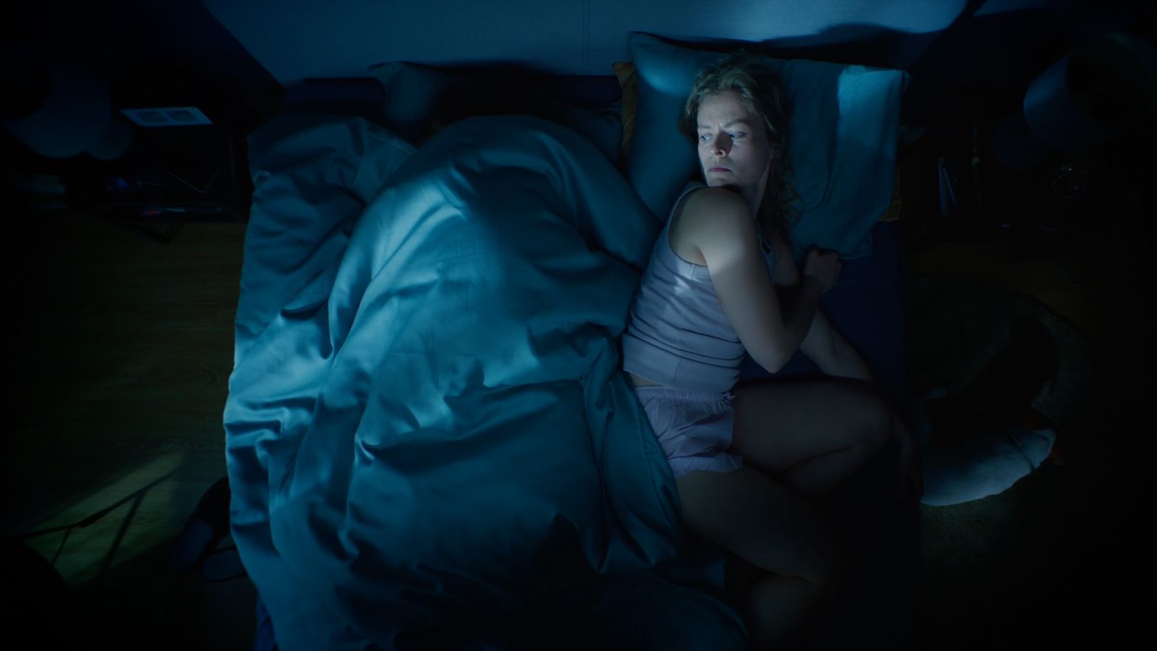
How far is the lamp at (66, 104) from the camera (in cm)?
126.2
